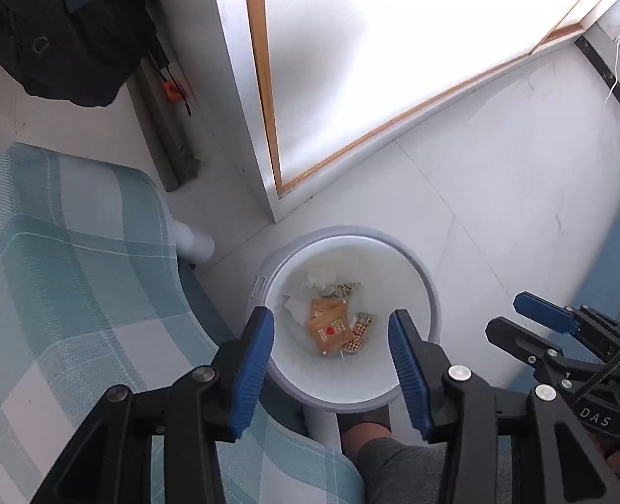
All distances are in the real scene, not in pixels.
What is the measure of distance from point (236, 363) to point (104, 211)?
194 mm

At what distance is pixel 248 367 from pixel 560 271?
789mm

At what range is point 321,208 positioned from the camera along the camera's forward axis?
1.809 feet

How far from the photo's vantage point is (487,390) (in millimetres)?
62

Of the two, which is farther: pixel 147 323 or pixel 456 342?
pixel 456 342

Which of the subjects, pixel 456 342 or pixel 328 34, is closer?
pixel 328 34

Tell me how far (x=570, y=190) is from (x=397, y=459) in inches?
31.94

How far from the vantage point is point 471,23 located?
251 millimetres

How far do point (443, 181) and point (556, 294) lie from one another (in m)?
0.407

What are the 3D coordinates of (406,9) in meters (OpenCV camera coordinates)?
(0.077, -0.202, 0.180)

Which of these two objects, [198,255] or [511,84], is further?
[511,84]

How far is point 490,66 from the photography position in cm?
46.8

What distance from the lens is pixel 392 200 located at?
55.9cm

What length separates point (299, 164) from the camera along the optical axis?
375 millimetres

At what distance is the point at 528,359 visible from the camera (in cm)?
13.0

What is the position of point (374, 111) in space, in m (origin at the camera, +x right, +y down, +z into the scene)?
(0.085, -0.187, 0.366)

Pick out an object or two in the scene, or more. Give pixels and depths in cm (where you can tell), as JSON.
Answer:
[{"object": "white panel", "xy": [402, 32], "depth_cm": 21.3}, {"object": "plaid cushion", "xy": [59, 252]}, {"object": "white trash bin", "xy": [419, 281], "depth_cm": 31.4}]

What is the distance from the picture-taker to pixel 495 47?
0.367 meters
